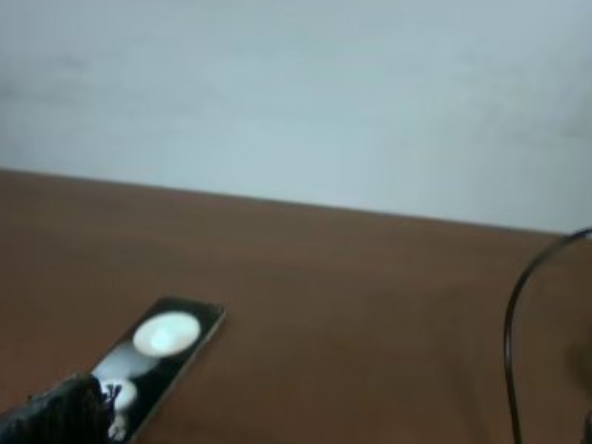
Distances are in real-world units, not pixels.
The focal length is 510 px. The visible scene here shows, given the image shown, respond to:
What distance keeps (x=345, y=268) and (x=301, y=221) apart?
0.124 m

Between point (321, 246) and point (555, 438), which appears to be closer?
point (555, 438)

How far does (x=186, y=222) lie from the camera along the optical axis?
0.668 m

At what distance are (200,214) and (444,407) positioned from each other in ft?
1.354

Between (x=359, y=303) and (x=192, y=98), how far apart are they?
361 millimetres

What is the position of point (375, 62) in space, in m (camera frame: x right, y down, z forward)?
(0.094, -0.187, 0.589)

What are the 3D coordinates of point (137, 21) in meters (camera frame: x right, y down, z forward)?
(-0.196, -0.252, 0.663)

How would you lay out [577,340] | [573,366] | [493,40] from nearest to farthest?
[573,366] < [577,340] < [493,40]

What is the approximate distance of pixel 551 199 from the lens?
590 mm

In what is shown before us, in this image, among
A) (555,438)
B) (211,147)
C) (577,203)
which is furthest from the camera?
(211,147)

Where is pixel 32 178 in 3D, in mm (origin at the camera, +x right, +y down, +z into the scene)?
(-390, -65, 810)

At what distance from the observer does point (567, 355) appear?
1.377 feet

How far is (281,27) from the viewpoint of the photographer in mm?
606

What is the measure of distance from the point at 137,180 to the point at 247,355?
1.373 feet

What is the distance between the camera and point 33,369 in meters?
0.444

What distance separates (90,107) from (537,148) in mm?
596

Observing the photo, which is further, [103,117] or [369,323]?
[103,117]

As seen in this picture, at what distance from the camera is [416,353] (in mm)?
433

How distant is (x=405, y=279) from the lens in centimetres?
53.4

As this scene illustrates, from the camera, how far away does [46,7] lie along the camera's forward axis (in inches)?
27.33

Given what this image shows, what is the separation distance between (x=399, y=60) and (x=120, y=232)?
0.391 meters

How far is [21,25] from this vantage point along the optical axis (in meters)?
0.720

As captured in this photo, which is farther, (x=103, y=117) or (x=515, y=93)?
(x=103, y=117)
